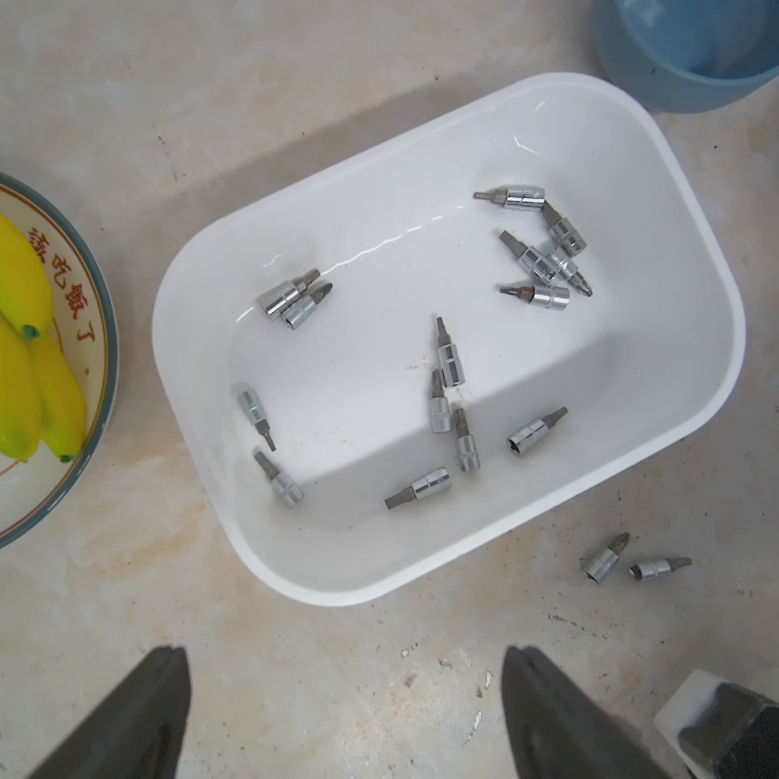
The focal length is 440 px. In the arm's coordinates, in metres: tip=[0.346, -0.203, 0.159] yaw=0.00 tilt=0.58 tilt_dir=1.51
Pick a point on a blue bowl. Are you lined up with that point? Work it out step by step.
Blue bowl: at (730, 44)
Going straight down, the gripper lands at: (316, 536)
Error right in the picture ≈ 0.231 m
Error up in the picture ≈ 0.255 m
Picture right, in the arm's axes = (cos(yaw), sin(yaw)) = (cos(0.00), sin(0.00)) = (1.000, 0.000)
Picture up, in the arm's axes = (-sin(yaw), cos(yaw)) = (0.000, 1.000)
Move = error right * picture right + error up * picture up = 0.231 * (1.000, 0.000) + 0.255 * (0.000, 1.000) = (0.231, 0.255) m
Goal = tip + move = (0.346, -0.203) + (0.231, 0.255) = (0.577, 0.052) m
Length of the move = sqrt(0.231^2 + 0.255^2) = 0.344 m
Lined up (within 0.02 m)? 0.344 >= 0.02, so no
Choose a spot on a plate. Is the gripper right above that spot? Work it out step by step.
Plate: at (635, 358)
Going straight down, the gripper lands at: (316, 536)
Error right in the picture ≈ 0.170 m
Error up in the picture ≈ 0.088 m
Picture right, in the arm's axes = (cos(yaw), sin(yaw)) = (cos(0.00), sin(0.00)) = (1.000, 0.000)
Picture up, in the arm's axes = (-sin(yaw), cos(yaw)) = (0.000, 1.000)
Move = error right * picture right + error up * picture up = 0.170 * (1.000, 0.000) + 0.088 * (0.000, 1.000) = (0.170, 0.088) m
Goal = tip + move = (0.346, -0.203) + (0.170, 0.088) = (0.516, -0.115) m
Length of the move = sqrt(0.170^2 + 0.088^2) = 0.191 m
Lined up (within 0.02 m)? 0.191 >= 0.02, so no
